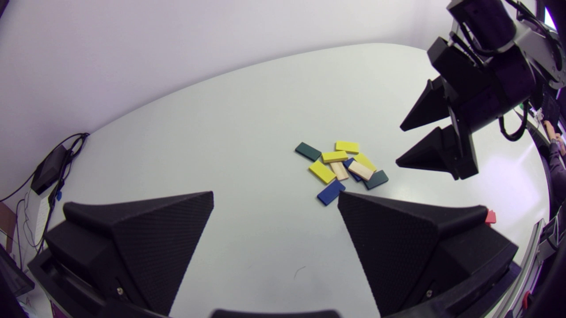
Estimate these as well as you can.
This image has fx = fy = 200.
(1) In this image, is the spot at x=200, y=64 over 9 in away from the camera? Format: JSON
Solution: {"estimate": true}
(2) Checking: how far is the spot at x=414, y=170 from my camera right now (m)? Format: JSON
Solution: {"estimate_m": 0.289}
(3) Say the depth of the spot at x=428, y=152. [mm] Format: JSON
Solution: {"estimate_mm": 155}
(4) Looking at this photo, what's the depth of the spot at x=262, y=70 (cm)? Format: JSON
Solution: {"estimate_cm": 56.1}
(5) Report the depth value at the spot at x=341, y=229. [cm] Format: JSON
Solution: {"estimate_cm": 24.9}
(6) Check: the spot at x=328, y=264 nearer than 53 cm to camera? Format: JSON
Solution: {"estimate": true}
